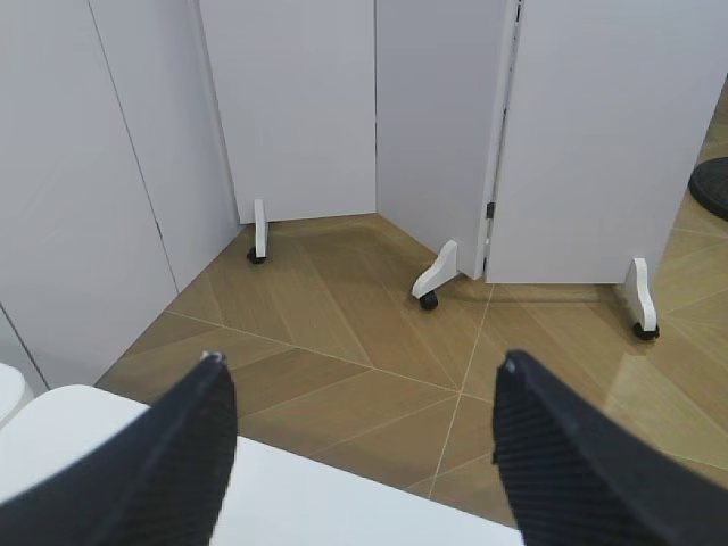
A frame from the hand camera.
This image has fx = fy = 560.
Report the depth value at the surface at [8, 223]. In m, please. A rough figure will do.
0.93 meters
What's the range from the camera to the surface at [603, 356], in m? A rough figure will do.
1.25 meters
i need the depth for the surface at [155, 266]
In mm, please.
1335 millimeters
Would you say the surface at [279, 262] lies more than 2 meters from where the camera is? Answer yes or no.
no
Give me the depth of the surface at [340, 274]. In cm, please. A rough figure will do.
150 centimeters
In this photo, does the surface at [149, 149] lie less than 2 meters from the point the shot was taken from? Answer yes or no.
yes
